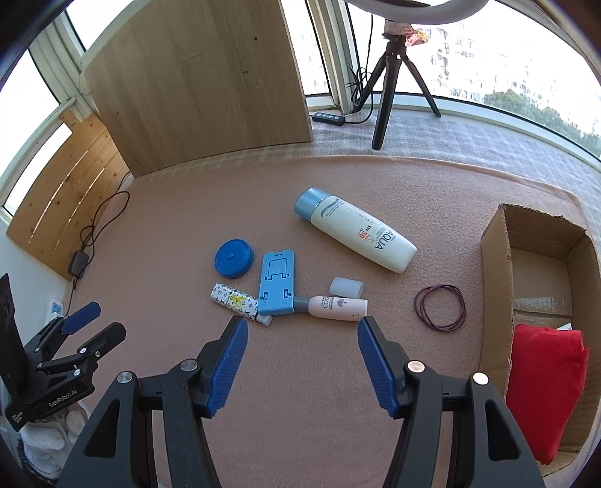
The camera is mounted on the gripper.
distance camera to the sunscreen bottle at x=357, y=235 (m): 0.24
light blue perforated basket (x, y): Not in frame.
cardboard box (x, y): x=496, y=285
